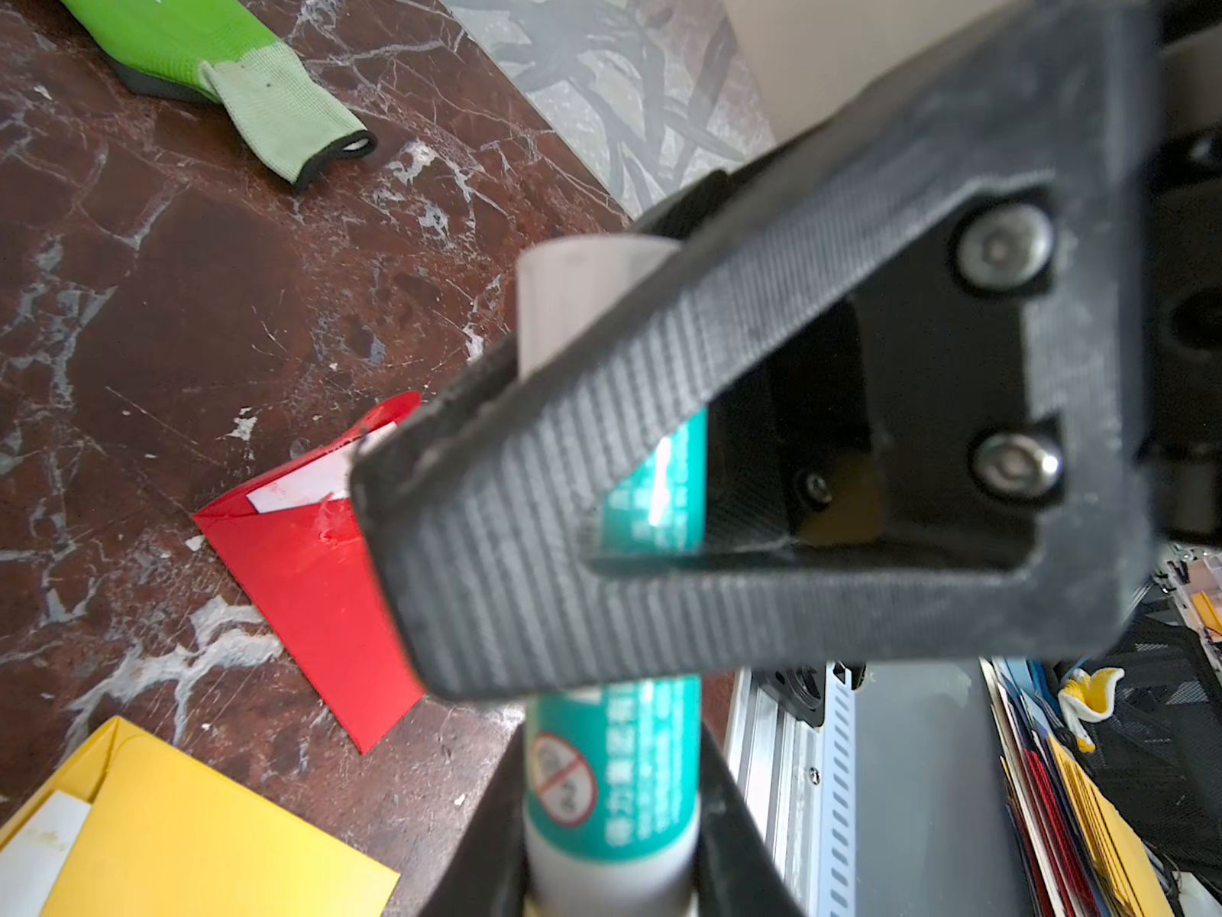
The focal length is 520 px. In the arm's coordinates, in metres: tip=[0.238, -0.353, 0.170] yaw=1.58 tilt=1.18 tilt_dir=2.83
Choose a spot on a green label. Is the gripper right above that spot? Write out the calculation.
Green label: at (609, 740)
Spot straight below the gripper: (614, 747)
Error right in the picture: about -0.029 m
Error up in the picture: about -0.005 m
Picture right, in the arm's axes = (cos(yaw), sin(yaw)) = (cos(1.58), sin(1.58)) = (-0.009, 1.000)
Picture up, in the arm's axes = (-sin(yaw), cos(yaw)) = (-1.000, -0.009)
Move = error right * picture right + error up * picture up = -0.029 * (-0.009, 1.000) + (-0.005) * (-1.000, -0.009) = (0.005, -0.029) m
Goal = tip + move = (0.238, -0.353) + (0.005, -0.029) = (0.243, -0.382) m
Distance to move = sqrt(0.005^2 + (-0.029)^2) = 0.029 m
Lined up (within 0.02 m)? 0.029 >= 0.02, so no
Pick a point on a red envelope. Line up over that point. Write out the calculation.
Red envelope: at (293, 552)
Spot straight below the gripper: (614, 747)
Error right in the picture: about -0.051 m
Error up in the picture: about 0.078 m
Picture right, in the arm's axes = (cos(yaw), sin(yaw)) = (cos(1.58), sin(1.58)) = (-0.009, 1.000)
Picture up, in the arm's axes = (-sin(yaw), cos(yaw)) = (-1.000, -0.009)
Move = error right * picture right + error up * picture up = -0.051 * (-0.009, 1.000) + 0.078 * (-1.000, -0.009) = (-0.078, -0.052) m
Goal = tip + move = (0.238, -0.353) + (-0.078, -0.052) = (0.160, -0.405) m
Distance to move = sqrt((-0.078)^2 + (-0.052)^2) = 0.094 m
Lined up before the move (within 0.02 m)? 0.094 >= 0.02, so no
